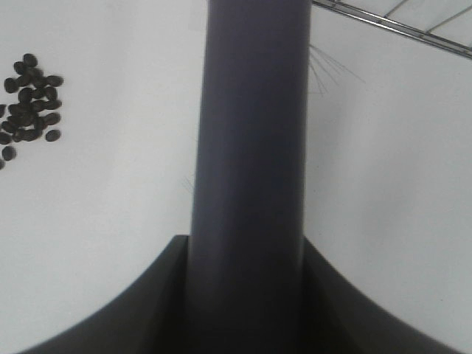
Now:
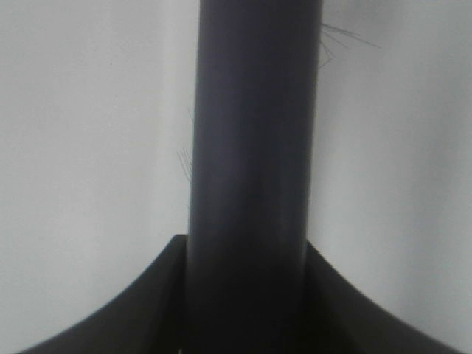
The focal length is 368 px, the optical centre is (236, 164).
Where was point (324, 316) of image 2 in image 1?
on the gripper
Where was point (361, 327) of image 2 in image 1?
on the gripper
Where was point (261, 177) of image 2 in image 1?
moved
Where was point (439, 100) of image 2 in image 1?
out of view
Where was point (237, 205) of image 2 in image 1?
moved
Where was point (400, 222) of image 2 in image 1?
out of view
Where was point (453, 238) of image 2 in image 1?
out of view
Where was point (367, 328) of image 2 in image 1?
on the gripper
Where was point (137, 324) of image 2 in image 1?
on the gripper
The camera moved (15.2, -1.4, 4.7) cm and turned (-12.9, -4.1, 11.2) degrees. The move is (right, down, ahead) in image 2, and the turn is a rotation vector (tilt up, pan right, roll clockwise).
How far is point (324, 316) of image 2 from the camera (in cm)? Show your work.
Match in image 1: it moves with the camera, so can't triangulate
Depth ≈ 7.4 cm
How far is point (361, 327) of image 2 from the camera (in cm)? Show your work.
Match in image 1: it moves with the camera, so can't triangulate
Depth ≈ 6.9 cm
